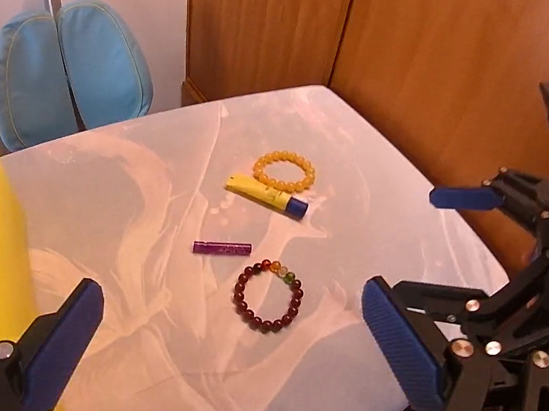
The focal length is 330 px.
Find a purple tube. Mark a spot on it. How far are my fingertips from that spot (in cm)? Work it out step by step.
Where the fingertips would meet: pixel (230, 276), depth ≈ 13.1 cm
Purple tube: pixel (200, 247), depth ≈ 32.7 cm
Forward = object depth − fingertip depth = 32.7 − 13.1 = 19.6 cm
Right of the fingertips ≈ -3.0 cm
Down from the fingertips ≈ 2.2 cm
Distance = √(forward² + right² + down²) = √(19.6² + (-3.0)² + 2.2²) = 19.9 cm
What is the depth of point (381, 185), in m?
0.420
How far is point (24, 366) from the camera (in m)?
0.061
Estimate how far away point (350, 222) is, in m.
0.371
